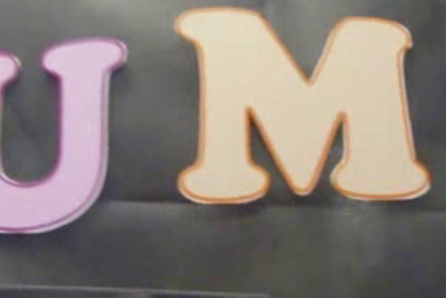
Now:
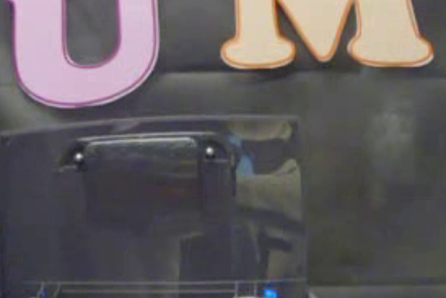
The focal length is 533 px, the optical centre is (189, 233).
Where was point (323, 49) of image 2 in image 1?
[301, 179]
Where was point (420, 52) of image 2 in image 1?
[415, 182]
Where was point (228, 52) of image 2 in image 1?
[188, 182]
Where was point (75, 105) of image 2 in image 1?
[8, 230]
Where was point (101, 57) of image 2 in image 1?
[39, 174]
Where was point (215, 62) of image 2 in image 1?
[172, 193]
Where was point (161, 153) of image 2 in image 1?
out of view
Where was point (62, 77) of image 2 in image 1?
out of view
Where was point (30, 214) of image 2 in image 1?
out of view
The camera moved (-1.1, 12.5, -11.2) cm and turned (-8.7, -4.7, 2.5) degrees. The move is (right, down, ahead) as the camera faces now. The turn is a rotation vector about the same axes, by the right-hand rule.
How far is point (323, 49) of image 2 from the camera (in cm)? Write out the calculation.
Same point in image 1: (301, 179)
Lens distortion: too large to triangulate
Depth by eye: about 74.1 cm
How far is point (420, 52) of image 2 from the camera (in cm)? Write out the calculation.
Same point in image 1: (415, 182)
Lens distortion: too large to triangulate
Depth by eye: about 72.9 cm
